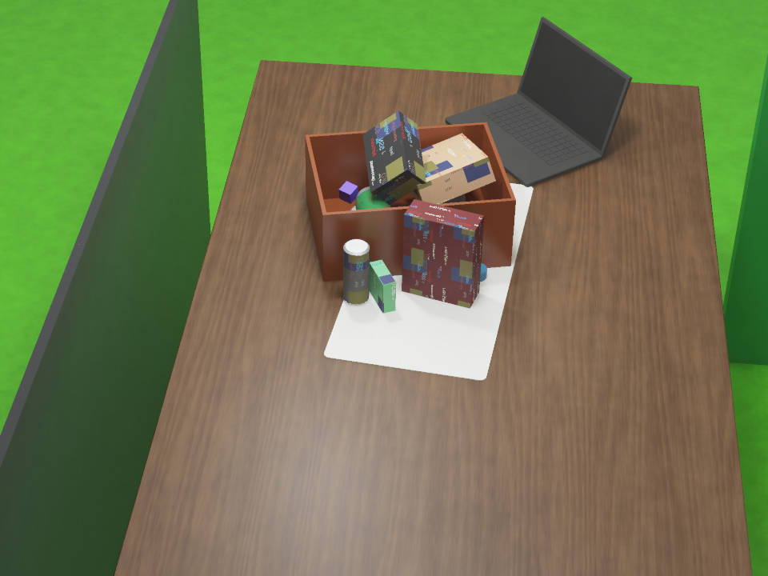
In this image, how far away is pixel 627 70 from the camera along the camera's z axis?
5927 millimetres

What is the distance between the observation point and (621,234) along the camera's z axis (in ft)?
12.183

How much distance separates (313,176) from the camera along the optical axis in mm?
3587

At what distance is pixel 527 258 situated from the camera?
3.639 meters

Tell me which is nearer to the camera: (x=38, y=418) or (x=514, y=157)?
(x=38, y=418)

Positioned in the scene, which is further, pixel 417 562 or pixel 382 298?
pixel 382 298

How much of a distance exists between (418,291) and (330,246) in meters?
0.206

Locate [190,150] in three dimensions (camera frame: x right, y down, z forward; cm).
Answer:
(-48.0, -34.3, 424.5)

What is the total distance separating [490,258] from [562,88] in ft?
2.025

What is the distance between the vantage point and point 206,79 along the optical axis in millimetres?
5833

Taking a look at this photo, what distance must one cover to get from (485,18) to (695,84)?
827mm

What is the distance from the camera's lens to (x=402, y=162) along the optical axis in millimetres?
3519

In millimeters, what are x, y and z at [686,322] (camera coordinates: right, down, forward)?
(615, 69, 3479)

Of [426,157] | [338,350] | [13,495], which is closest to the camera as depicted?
[13,495]

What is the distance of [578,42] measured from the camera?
3961mm

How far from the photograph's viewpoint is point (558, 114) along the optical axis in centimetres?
403.2

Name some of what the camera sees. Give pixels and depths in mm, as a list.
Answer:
- can [356,271]: 3442 mm

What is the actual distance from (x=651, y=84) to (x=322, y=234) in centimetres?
112.8
